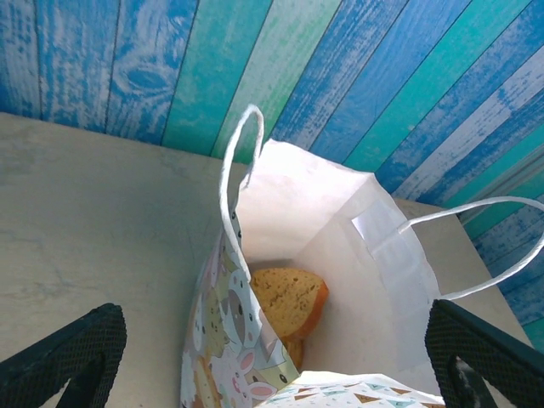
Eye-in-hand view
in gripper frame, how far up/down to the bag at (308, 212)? 0.102 metres down
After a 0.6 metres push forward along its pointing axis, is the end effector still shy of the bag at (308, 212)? nope
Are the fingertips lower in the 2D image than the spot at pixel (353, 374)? nope
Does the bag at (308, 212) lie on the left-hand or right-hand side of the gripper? right
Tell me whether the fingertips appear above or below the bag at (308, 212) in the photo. below
